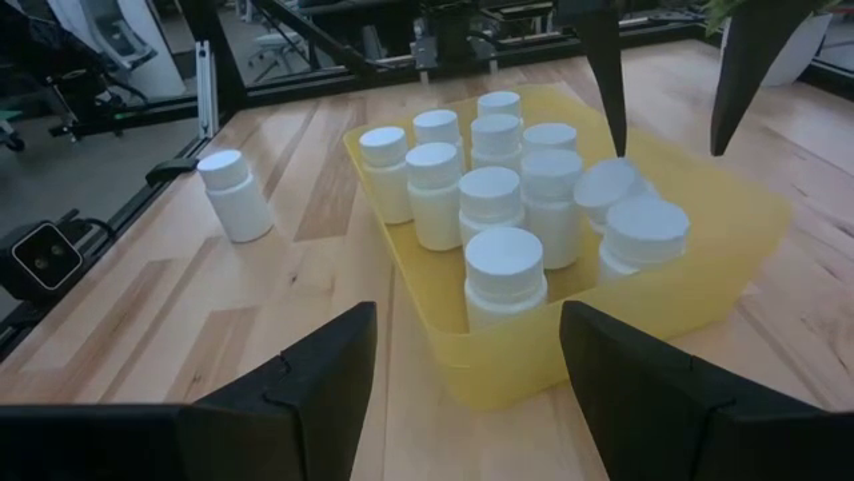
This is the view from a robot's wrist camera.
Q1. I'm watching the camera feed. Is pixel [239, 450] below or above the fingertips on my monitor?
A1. Below

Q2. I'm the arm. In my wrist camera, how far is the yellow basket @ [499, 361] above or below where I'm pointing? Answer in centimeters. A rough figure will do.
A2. Down 6 cm

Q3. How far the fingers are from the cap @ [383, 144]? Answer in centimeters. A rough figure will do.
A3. Around 23 cm

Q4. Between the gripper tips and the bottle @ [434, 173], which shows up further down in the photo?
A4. The gripper tips

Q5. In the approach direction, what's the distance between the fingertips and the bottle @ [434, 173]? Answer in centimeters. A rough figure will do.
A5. Around 19 cm

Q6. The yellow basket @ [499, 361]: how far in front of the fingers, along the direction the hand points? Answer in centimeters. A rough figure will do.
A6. Around 6 cm

